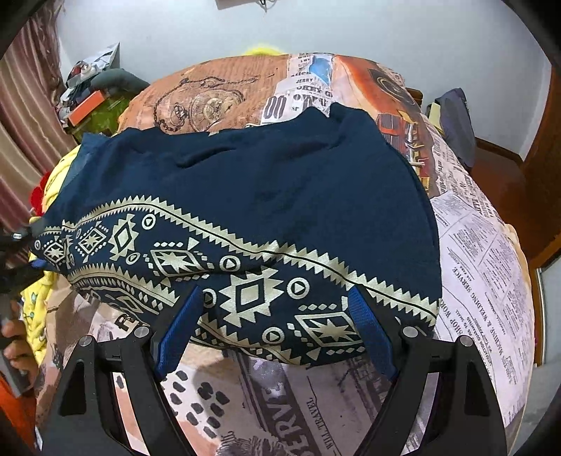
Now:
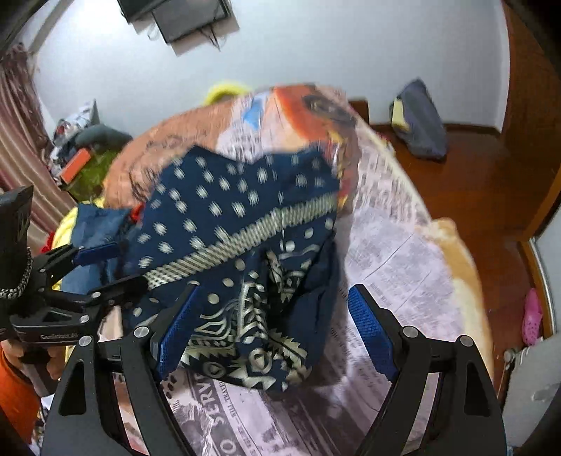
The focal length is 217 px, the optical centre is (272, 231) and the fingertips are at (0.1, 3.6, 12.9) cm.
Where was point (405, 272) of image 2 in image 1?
[501, 266]
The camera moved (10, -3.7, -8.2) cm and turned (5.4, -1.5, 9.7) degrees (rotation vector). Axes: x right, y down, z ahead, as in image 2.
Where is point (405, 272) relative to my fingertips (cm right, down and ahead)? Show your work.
Same point in image 1: (501, 266)
Lens distortion: too large to triangulate
Depth by eye ~ 19.9 cm
Right of the camera ~ 14.2 cm
Down from the camera ~ 4.3 cm
From the fingertips = (right, down, depth) - fingertips = (14.2, 4.3, 19.9) - (0.1, 3.6, 12.9) = (14.1, 0.7, 7.0) cm
Would closing now pinch that exact spot? no
